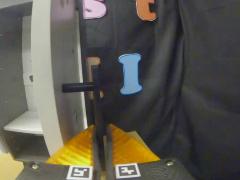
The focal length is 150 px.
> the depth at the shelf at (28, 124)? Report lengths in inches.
20.6 inches
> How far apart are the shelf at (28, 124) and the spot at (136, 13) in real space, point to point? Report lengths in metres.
1.028 metres
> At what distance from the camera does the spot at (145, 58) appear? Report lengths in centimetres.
101.3 centimetres
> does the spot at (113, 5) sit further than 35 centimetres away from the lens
yes
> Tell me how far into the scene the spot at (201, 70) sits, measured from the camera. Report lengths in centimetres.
95.2 centimetres
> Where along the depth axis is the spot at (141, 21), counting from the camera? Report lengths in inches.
36.6 inches
